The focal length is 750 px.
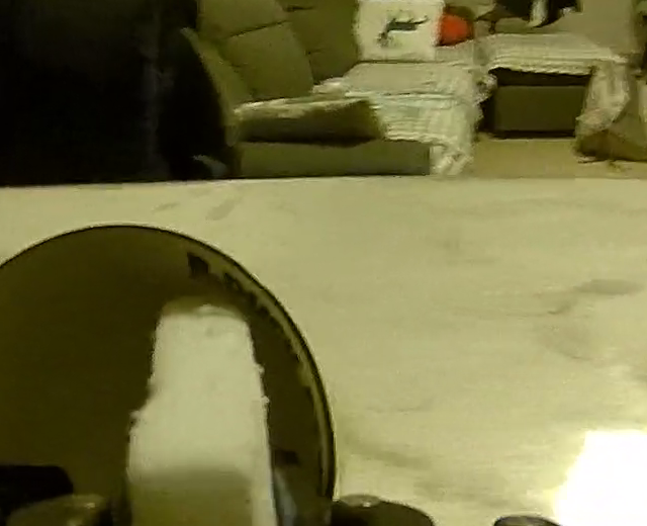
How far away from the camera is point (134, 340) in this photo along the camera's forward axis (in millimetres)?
161

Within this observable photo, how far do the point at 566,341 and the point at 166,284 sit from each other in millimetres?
221

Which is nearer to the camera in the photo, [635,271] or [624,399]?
[624,399]

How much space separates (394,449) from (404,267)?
0.508ft

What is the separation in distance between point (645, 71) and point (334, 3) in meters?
2.011

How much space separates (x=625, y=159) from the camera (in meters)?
2.732

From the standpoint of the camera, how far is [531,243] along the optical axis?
0.419 m

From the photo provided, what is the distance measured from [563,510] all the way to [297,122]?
1.138 meters

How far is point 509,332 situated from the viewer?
1.101 ft

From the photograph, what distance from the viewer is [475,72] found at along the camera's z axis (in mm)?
2821

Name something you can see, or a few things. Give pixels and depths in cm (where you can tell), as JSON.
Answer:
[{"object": "black coat", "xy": [93, 65], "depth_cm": 104.8}, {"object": "sponge", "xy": [204, 419]}, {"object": "bowl", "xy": [42, 358], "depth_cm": 15.8}]

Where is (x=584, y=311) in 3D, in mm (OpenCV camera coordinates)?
(126, 22, 350)

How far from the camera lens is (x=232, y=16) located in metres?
2.081

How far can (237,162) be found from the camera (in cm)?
103.6

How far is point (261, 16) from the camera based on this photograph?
221.1 cm

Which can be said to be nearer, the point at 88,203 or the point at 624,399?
the point at 624,399

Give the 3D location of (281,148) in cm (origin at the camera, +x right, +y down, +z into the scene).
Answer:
(-7.0, -19.5, 128.1)

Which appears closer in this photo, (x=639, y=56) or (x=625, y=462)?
(x=625, y=462)
